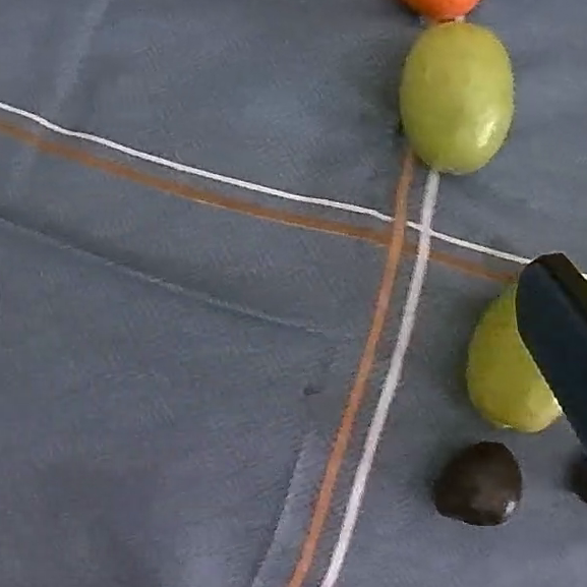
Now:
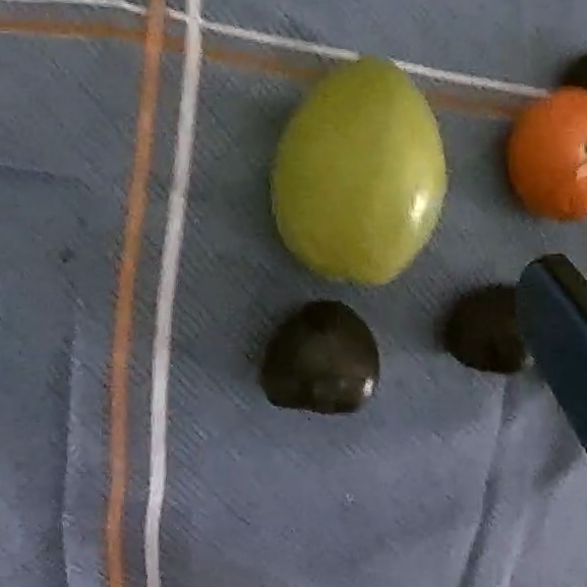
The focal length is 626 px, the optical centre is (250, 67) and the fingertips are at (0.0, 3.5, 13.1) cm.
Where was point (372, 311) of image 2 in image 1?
[523, 453]
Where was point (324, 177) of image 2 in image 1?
[509, 351]
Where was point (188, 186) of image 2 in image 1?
[406, 351]
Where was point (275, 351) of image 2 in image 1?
[447, 473]
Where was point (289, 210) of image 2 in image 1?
[477, 373]
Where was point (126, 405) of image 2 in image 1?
[328, 502]
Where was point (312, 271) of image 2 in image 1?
[486, 419]
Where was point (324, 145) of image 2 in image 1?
[509, 328]
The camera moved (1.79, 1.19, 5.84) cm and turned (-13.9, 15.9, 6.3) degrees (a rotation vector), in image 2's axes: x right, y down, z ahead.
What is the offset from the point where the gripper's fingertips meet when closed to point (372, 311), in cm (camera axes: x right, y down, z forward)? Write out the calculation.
Match in image 1: (523, 453)
Lens distortion: too large to triangulate
Depth ≈ 15.1 cm
Right of the camera ≈ 3.2 cm
Down from the camera ≈ 6.3 cm
Offset = (right, down, depth) − fingertips = (3.2, 6.3, 15.1) − (0.0, 3.5, 13.1) = (3.2, 2.8, 2.0) cm
If I closed now, would that point be between the fingertips? no
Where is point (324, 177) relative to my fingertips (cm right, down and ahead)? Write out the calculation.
Match in image 1: (509, 351)
Lens distortion: too large to triangulate
Depth ≈ 13.0 cm
Right of the camera = (x − centre x) × depth / focal length = (324 − 250) × 13.0 / 626 = 1.5 cm
Down from the camera = (y − centre y) × depth / focal length = (177 − 67) × 13.0 / 626 = 2.3 cm
Offset = (right, down, depth) − fingertips = (1.5, 2.3, 13.0) − (0.0, 3.5, 13.1) = (1.5, -1.2, -0.1) cm
If I closed now, would that point be between the fingertips? maybe
